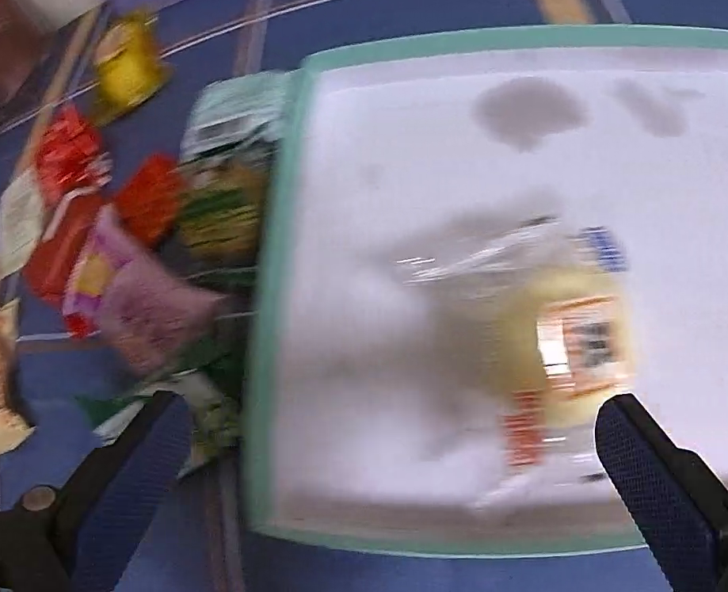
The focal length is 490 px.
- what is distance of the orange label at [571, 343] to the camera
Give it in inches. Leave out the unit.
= 5.5
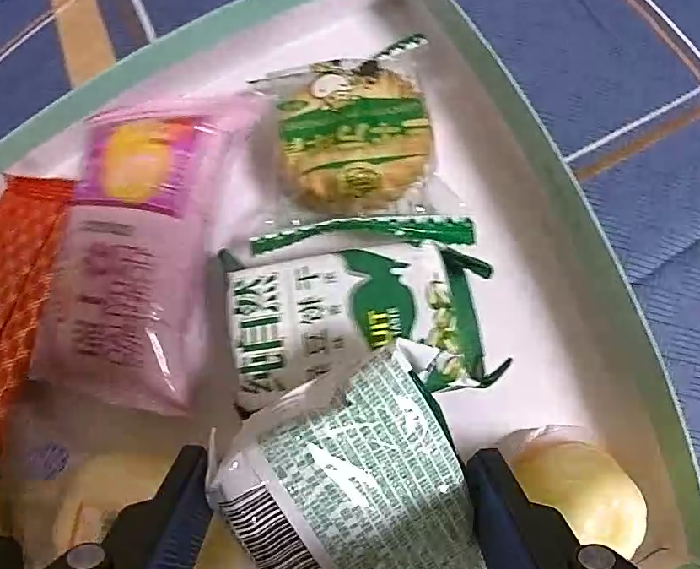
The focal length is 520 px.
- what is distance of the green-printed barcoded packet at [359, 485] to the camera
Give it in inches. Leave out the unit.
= 3.9
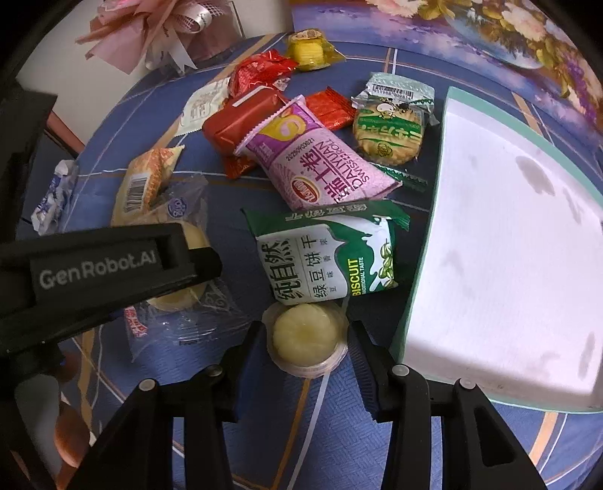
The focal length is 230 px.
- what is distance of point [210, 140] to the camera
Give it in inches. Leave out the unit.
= 6.2
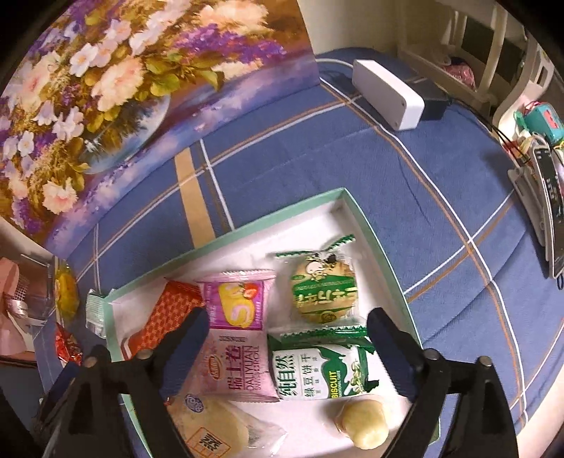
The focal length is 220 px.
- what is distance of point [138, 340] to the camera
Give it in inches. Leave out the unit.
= 6.6
